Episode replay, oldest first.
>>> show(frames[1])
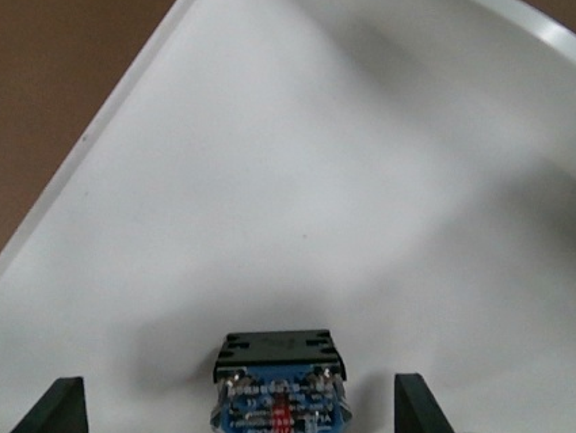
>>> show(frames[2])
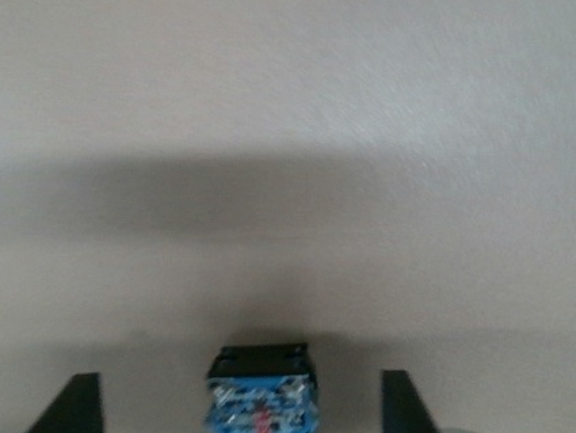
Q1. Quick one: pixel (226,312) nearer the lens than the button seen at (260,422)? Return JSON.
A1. {"answer": false}

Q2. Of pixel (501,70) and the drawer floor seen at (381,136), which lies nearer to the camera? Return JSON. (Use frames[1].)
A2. {"answer": "pixel (501,70)"}

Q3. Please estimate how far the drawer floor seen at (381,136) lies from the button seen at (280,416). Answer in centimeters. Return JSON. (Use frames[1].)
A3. {"answer_cm": 8.7}

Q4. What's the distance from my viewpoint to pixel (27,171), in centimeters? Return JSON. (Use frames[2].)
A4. {"answer_cm": 18.8}

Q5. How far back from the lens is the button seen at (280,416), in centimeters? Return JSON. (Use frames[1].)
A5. {"answer_cm": 14.2}

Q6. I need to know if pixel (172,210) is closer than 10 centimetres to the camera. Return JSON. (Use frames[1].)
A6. {"answer": false}

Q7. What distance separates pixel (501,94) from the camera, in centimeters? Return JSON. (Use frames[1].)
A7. {"answer_cm": 15.3}

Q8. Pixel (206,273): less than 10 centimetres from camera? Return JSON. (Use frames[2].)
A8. {"answer": false}

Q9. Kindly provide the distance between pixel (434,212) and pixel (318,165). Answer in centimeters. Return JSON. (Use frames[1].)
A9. {"answer_cm": 4.0}

